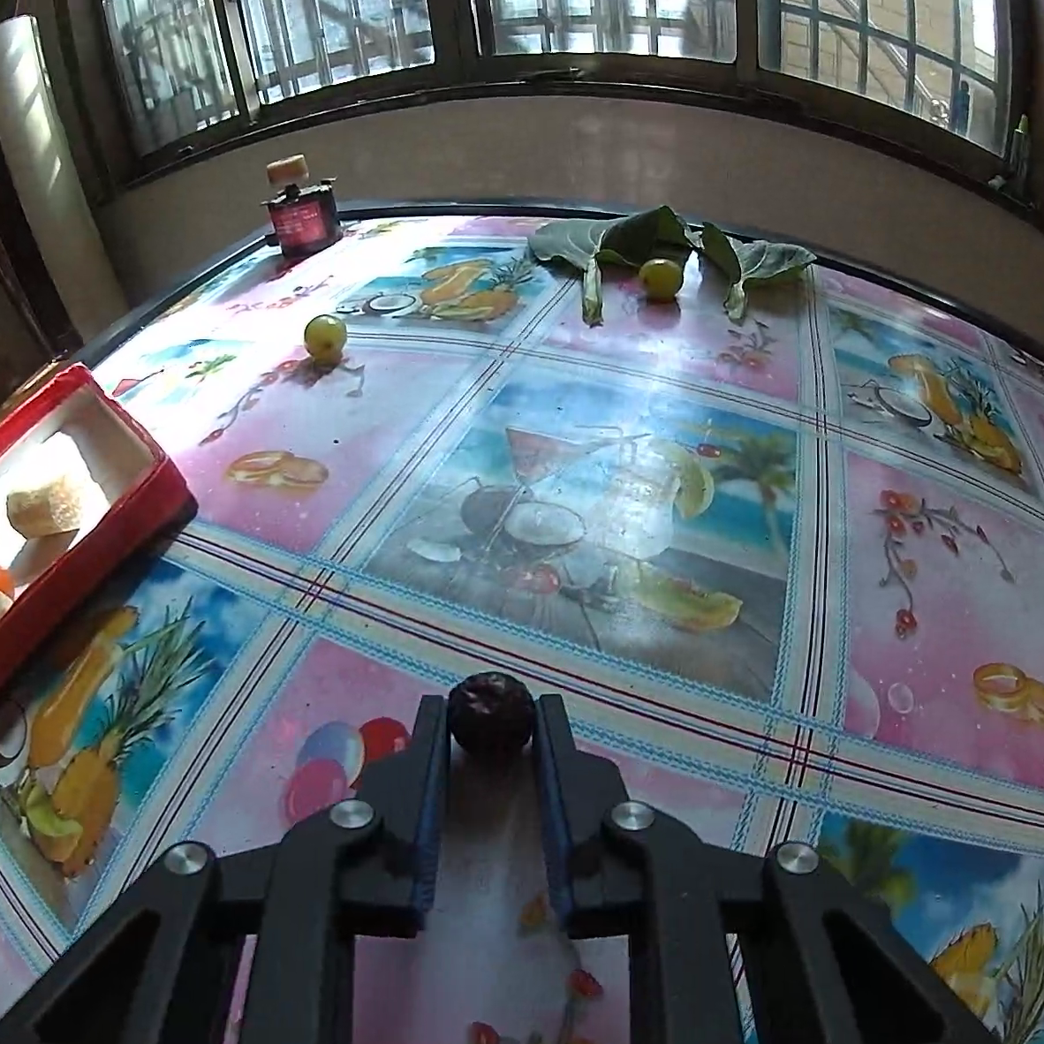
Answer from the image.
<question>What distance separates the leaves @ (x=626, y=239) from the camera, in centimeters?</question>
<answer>Roughly 28 centimeters.</answer>
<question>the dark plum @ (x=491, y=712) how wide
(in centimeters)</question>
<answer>Close to 2 centimeters.</answer>
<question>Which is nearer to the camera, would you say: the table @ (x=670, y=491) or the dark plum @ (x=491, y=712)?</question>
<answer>the dark plum</answer>
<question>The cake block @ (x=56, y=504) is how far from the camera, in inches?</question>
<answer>Close to 7 inches.</answer>
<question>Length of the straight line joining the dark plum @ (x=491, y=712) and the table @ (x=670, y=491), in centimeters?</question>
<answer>~10 centimeters</answer>
